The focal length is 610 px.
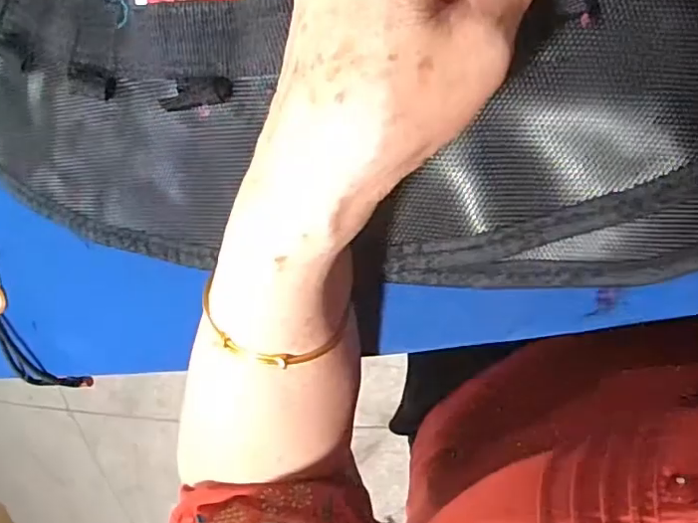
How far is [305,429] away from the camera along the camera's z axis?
28.5 cm

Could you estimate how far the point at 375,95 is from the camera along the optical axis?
172 millimetres

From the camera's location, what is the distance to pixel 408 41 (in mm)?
168

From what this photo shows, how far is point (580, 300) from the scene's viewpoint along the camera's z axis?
256 mm

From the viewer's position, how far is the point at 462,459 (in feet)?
1.143

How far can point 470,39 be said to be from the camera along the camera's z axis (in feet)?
0.566

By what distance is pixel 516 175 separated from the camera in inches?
9.57

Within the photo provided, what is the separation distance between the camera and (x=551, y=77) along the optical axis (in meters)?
0.224

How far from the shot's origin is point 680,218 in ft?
0.756

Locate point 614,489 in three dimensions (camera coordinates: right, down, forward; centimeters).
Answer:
(8.9, 8.3, 18.9)

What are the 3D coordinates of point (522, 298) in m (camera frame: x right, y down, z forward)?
(0.078, 0.017, 0.267)
